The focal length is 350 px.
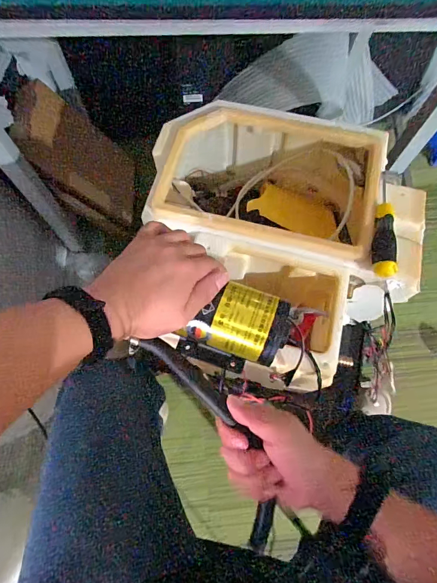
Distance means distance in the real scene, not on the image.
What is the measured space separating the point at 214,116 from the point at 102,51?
2.522 feet

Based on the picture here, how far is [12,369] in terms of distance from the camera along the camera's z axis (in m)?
0.23

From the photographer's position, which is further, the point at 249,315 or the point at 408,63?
the point at 408,63

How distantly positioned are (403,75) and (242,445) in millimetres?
1298

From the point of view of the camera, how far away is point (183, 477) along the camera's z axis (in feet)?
3.19

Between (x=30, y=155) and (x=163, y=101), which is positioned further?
(x=163, y=101)

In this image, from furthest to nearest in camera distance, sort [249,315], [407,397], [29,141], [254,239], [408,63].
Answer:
[407,397], [408,63], [29,141], [254,239], [249,315]

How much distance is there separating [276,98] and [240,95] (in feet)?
0.39

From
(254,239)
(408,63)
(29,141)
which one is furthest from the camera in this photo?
(408,63)

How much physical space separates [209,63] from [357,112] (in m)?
0.52

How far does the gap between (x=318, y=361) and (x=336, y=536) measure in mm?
184

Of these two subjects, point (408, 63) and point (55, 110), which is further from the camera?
point (408, 63)

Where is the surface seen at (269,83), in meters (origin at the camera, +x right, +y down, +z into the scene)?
(0.152, -0.618, 1.040)

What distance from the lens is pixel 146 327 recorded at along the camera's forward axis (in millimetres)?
320

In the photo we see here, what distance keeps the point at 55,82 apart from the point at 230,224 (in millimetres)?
937

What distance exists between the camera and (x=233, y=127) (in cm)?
60.9

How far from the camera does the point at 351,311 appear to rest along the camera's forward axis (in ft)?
1.86

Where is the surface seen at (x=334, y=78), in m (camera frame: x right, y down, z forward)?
(0.338, -0.621, 1.021)

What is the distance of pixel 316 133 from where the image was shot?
1.835 feet

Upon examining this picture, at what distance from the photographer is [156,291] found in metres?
0.32

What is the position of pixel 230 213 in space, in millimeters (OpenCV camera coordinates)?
(23, -149, 668)

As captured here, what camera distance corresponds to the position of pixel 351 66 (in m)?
1.01

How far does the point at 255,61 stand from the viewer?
1025 mm
